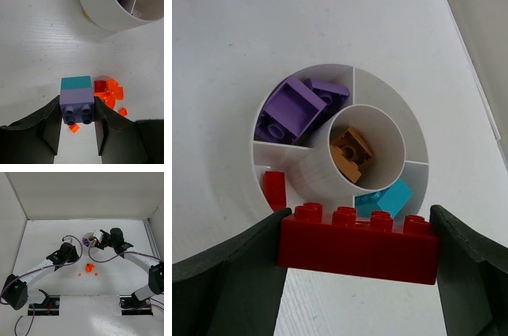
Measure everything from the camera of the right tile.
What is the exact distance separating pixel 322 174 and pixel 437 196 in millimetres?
215

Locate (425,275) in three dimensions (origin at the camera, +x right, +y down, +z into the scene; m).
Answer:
(0.033, 0.042, 0.118)

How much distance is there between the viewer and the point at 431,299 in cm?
35.3

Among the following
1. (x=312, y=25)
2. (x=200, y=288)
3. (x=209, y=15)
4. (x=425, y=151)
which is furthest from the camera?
(x=312, y=25)

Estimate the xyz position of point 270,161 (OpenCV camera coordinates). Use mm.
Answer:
(-54, -5, 251)

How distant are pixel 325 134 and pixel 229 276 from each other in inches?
5.28

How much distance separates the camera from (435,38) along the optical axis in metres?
0.437

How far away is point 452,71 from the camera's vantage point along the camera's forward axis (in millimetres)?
440

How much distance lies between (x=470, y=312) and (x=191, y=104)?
11.03 inches

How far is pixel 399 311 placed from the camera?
33.3 centimetres

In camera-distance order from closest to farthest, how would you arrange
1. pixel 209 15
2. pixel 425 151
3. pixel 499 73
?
pixel 425 151, pixel 209 15, pixel 499 73

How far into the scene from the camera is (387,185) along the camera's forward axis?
0.216m

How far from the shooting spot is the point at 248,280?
3.81 inches

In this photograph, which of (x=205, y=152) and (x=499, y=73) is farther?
(x=499, y=73)

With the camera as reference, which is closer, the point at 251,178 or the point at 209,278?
the point at 209,278

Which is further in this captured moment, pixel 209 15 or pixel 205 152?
pixel 209 15

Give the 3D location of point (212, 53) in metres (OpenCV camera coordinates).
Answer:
(-0.118, -0.107, 0.303)

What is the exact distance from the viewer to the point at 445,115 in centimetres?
41.7

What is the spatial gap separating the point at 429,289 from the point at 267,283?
0.292 m

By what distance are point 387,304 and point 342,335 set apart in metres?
0.059

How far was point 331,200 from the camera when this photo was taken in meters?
0.244

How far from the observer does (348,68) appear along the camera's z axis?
0.251 metres

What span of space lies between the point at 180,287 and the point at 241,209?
23.0 centimetres
